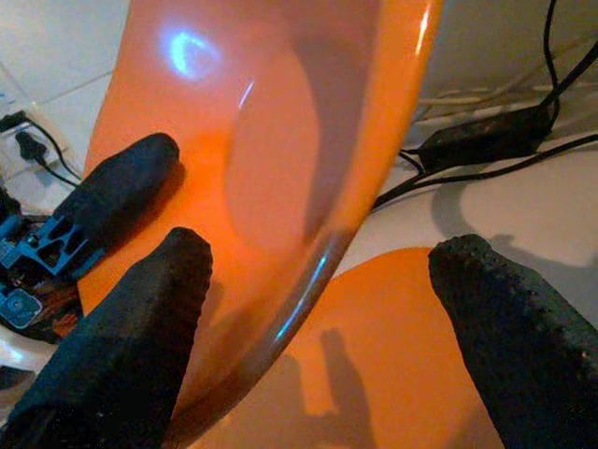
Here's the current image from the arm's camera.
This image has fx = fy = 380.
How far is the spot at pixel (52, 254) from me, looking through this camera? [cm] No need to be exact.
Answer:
I'd estimate 16 cm.
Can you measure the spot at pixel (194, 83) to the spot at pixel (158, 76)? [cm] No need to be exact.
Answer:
Approximately 2 cm.
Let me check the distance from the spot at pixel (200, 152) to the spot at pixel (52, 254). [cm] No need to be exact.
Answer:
Around 8 cm, point to point.
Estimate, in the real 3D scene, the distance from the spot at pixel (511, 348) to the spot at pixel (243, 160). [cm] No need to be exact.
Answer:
That's roughly 12 cm.
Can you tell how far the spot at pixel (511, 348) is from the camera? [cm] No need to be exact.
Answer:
That's 7 cm.
